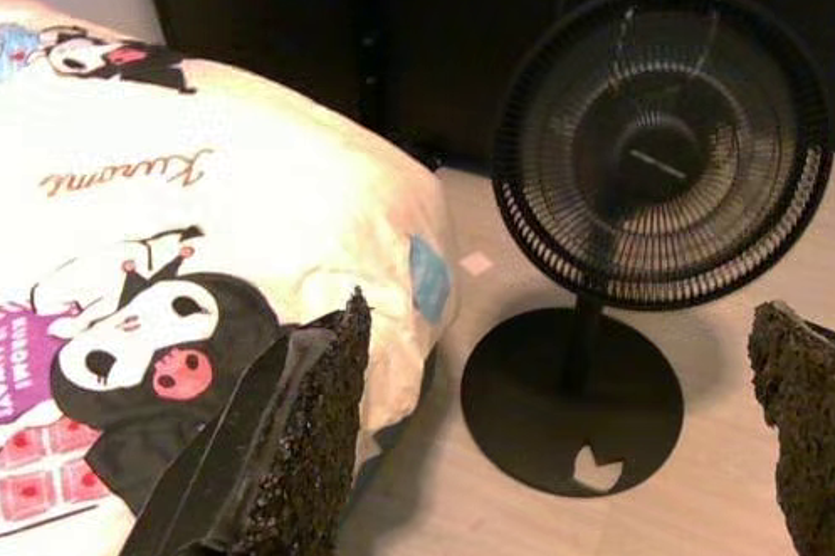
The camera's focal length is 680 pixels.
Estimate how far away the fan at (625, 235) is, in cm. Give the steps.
Physical span ≈ 27.4 cm
Edges: (495, 157), (722, 293)
Apparent span = √((722 - 495)² + (293 - 157)²) = 265 px
Depth = focal length · physical span / apparent span = 680 · 27.4 / 265 = 70.3 cm
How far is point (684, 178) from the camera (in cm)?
68.6
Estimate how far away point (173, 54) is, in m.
0.768
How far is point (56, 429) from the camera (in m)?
0.418
